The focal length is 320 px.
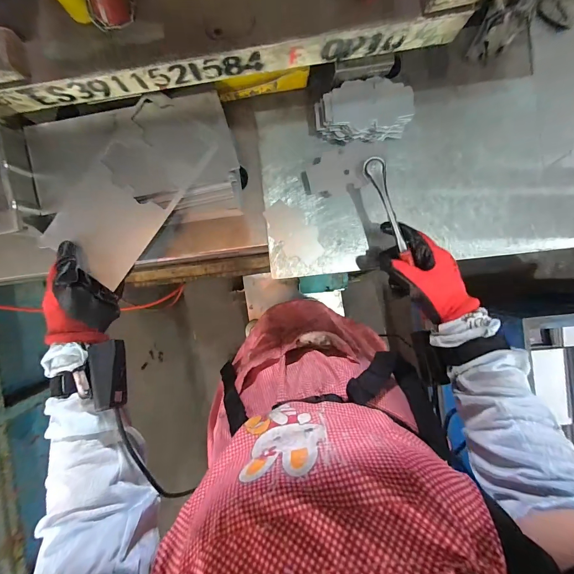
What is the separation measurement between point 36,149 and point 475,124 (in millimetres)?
626

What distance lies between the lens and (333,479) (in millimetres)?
208

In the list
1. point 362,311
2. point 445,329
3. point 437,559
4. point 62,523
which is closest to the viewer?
point 437,559

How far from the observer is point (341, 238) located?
493mm

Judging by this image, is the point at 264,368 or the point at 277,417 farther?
the point at 264,368

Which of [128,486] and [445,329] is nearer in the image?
[128,486]

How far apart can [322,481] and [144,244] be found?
348 millimetres

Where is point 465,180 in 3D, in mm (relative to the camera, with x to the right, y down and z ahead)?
(264, -160, 486)

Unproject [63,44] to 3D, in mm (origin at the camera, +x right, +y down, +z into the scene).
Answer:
(-253, -275, 328)

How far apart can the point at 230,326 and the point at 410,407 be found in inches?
39.92

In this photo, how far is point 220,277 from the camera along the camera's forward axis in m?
1.248

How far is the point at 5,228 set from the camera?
355mm

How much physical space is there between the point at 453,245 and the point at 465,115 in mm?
198

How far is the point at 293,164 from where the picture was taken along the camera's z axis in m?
0.479

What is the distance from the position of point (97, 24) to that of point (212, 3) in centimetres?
13.4

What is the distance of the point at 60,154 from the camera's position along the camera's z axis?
0.388 meters

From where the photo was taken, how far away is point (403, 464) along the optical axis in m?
0.212

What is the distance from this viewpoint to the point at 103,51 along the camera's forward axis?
0.330 metres

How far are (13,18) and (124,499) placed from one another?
1.800 feet

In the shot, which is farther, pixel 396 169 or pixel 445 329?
pixel 396 169

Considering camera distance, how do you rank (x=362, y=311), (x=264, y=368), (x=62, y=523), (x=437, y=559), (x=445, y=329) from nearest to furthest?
(x=437, y=559), (x=62, y=523), (x=445, y=329), (x=264, y=368), (x=362, y=311)

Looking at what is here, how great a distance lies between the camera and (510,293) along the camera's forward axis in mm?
1254

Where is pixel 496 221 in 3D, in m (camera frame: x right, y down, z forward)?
(0.312, -0.101, 0.497)
